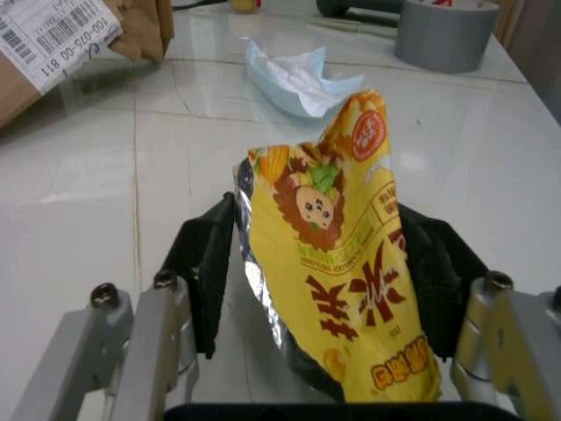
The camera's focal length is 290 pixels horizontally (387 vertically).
Is the brown cardboard box at (83, 44) or is the crinkled yellow foil wrapper at (346, 264) the farther one from the camera?
Answer: The brown cardboard box
Is point (531, 70) or is point (74, 249) the farther one from the camera?
Answer: Point (531, 70)
Is point (323, 321) or is the white shipping label at (53, 34) the farther one from the camera?
Answer: The white shipping label at (53, 34)
Is point (81, 122) or is point (423, 212) the farther one from the camera?
Answer: Point (81, 122)
Is point (543, 173) or is point (185, 89) the farther one from the camera?
Answer: Point (185, 89)
I want to know how far the brown cardboard box at (83, 44) is from the white shipping label at (53, 34). I need it in millimeters.
Answer: Roughly 19 mm
